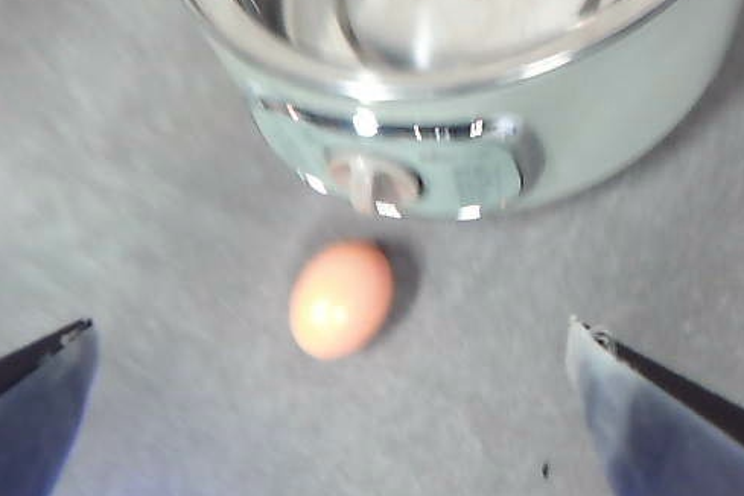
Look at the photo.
Lining the jaws up with the pot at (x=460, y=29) requires a translation of 59 mm to the right and 29 mm up.
I need to move sideways to line up with the egg, and the move is 3 mm to the left.
The remaining forward travel before the fingers are even with the pot is 251 mm.
